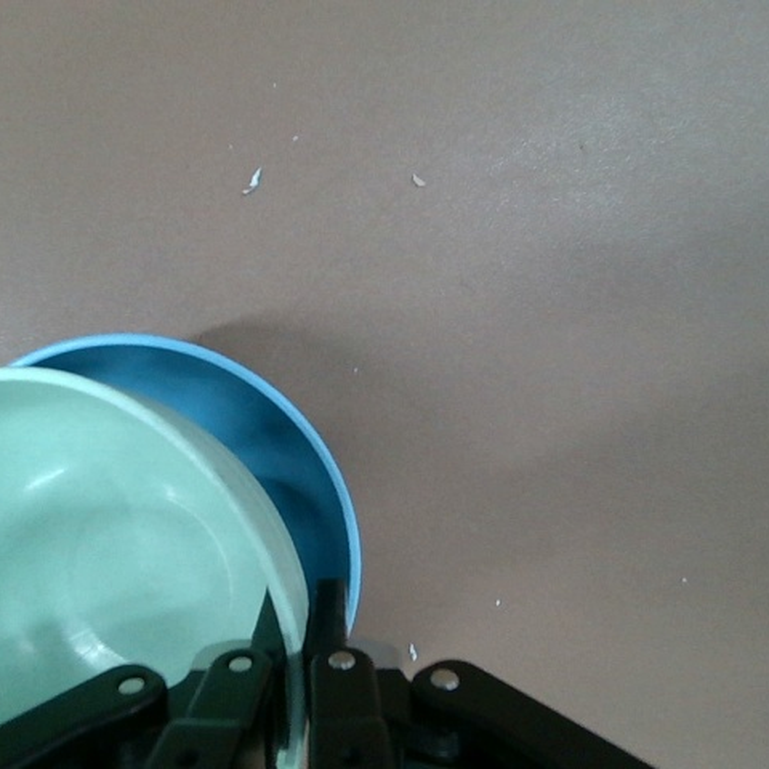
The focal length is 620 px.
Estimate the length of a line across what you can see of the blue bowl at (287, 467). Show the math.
True size ≈ 10.8 cm
Edges: (94, 336), (361, 554)
Size in pixels = √((361 − 94)² + (554 − 336)²) = 345 px
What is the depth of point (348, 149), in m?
0.218
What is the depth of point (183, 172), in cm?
21.9
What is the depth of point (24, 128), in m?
0.219
